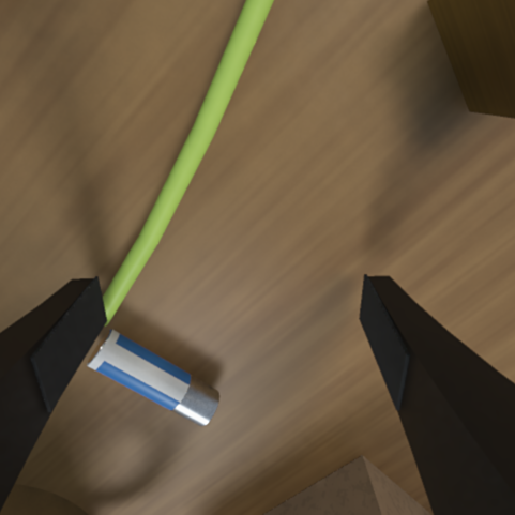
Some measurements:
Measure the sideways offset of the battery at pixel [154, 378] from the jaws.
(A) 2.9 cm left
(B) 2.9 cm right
A
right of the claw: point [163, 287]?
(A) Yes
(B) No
B
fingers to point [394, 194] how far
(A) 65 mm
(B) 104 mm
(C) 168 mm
A
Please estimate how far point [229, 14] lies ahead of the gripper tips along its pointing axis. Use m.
0.013 m
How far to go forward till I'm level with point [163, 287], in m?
0.010 m
